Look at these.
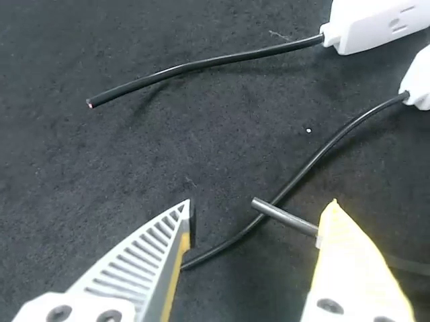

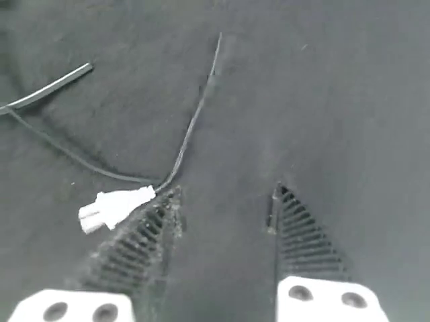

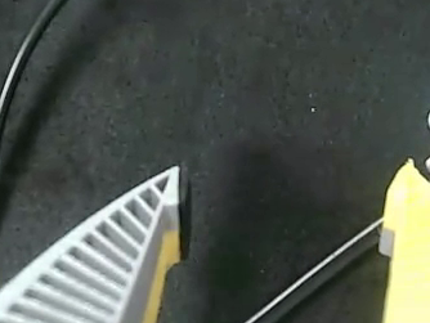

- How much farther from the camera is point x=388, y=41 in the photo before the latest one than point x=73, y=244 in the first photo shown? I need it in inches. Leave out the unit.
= 4.2
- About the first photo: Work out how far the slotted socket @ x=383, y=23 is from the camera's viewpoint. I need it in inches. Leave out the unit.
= 5.8
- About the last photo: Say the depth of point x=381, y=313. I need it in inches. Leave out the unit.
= 5.7
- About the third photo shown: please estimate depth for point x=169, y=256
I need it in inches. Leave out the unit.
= 4.5
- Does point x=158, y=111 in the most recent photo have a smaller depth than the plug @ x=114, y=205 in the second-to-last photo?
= Yes
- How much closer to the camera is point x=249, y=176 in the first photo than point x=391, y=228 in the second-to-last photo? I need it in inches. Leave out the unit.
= 6.1
